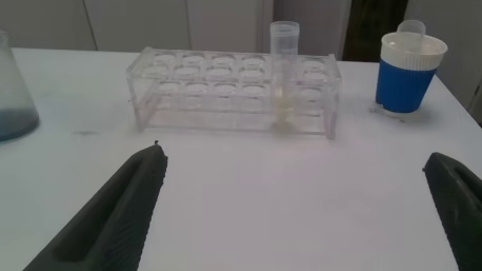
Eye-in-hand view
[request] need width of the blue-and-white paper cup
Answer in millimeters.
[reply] 65 mm
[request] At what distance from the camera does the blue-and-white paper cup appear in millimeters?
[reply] 406 mm
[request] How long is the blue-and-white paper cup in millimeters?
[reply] 98 mm
